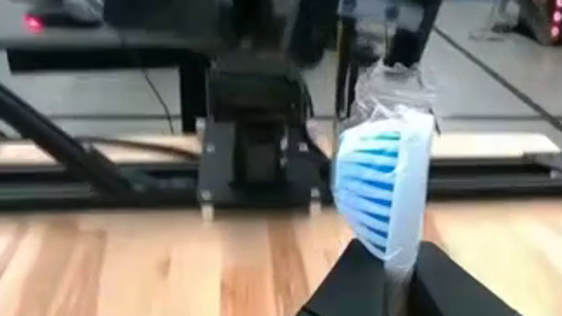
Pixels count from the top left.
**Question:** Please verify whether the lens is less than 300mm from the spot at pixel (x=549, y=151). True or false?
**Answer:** False

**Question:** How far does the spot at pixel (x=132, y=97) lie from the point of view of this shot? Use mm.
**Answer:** Approximately 3163mm

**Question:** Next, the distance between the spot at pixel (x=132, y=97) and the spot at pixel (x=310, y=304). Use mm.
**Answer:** Approximately 3209mm

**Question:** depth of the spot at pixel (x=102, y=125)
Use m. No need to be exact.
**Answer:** Approximately 2.82m

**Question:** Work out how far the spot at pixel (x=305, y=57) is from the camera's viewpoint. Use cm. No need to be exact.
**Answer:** Approximately 22cm

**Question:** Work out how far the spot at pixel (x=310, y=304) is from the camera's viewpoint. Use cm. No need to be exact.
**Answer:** Approximately 8cm

